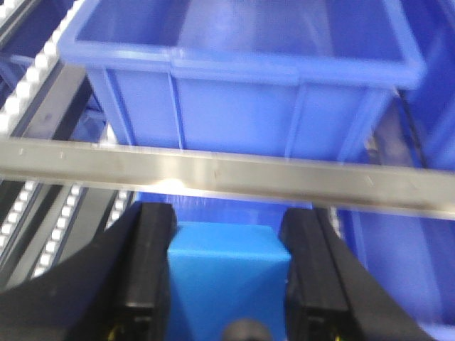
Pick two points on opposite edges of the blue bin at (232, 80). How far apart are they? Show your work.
Physical size ≈ 33.5 cm
Opposite edges: (90, 80), (419, 80)
Size in the image = 419 - 90 = 329 px
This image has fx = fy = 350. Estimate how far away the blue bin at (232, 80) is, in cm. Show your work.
Distance = focal length × physical size / size in the image = 350 × 33.5 / 329 = 35.6 cm
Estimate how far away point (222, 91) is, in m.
0.381
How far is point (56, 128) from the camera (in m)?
0.493
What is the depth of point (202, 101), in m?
0.396
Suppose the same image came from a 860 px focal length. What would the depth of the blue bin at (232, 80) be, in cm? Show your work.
Distance = focal length × physical size / size in the image = 860 × 33.5 / 329 = 87.6 cm
